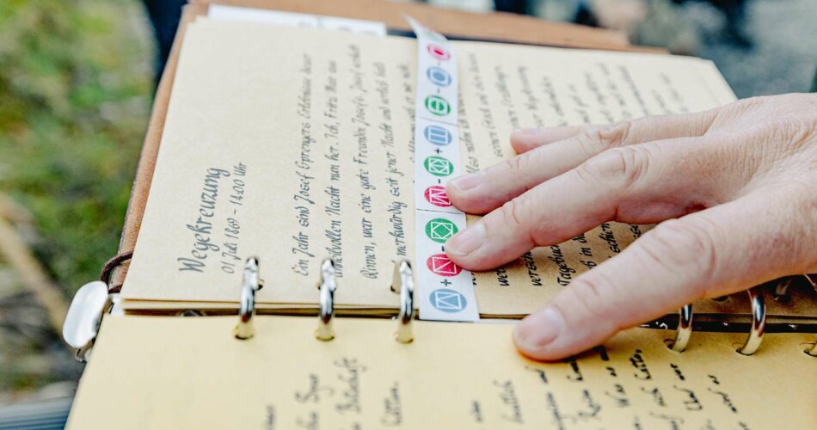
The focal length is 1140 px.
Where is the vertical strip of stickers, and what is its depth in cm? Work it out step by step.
Pixel: (432, 182)
Edge pixels: (429, 30), (445, 319)
Span in the image = sqrt((445 - 429)**2 + (319 - 30)**2) = 289 px
Physical span ~ 9.1 cm
Depth = focal length * physical span / span in the image = 1140 * 9.1 / 289 = 35.9 cm
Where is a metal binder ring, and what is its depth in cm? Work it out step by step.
Pixel: (405, 300)
Edge pixels: (403, 260), (405, 342)
Span in the image = sqrt((405 - 403)**2 + (342 - 260)**2) = 82 px
Physical span ~ 2.1 cm
Depth = focal length * physical span / span in the image = 1140 * 2.1 / 82 = 29.2 cm
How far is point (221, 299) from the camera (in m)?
0.293
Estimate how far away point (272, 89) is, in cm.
38.5
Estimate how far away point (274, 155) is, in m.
0.350
